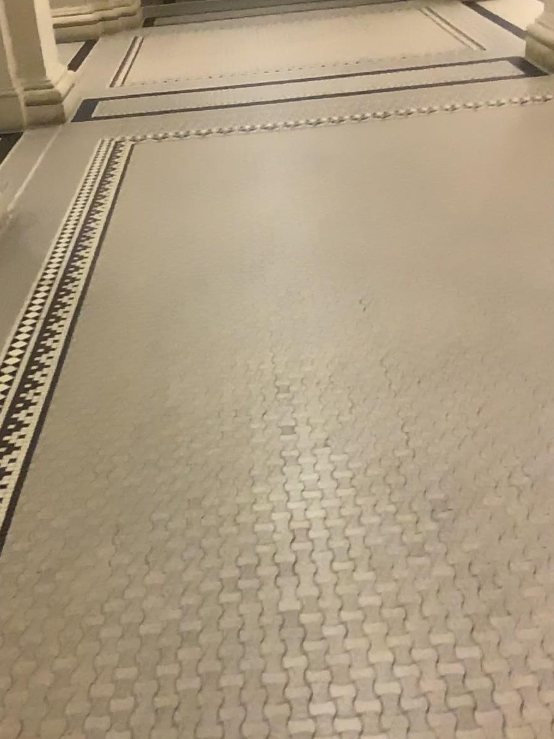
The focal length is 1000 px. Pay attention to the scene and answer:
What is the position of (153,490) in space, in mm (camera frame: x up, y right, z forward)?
(-294, -299, 2400)

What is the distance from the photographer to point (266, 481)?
2403mm

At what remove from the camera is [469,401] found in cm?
269

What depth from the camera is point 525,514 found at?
223 cm

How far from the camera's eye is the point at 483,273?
352 cm

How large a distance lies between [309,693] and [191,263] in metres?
2.26

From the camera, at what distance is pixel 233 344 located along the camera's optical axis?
311 cm

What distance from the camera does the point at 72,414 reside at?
2.76 meters

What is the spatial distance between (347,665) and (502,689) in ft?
0.90

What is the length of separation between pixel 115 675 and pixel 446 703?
60cm

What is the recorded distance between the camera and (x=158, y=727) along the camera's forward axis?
1724 millimetres

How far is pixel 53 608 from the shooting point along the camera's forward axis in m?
2.03

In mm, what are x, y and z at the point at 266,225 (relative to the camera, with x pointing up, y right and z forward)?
(589, -44, 4131)

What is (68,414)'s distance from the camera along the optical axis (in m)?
2.76

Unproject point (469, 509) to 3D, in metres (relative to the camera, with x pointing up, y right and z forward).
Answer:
(-0.31, 0.43, 2.25)

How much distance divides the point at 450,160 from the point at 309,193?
2.40 ft

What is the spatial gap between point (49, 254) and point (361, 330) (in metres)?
1.49
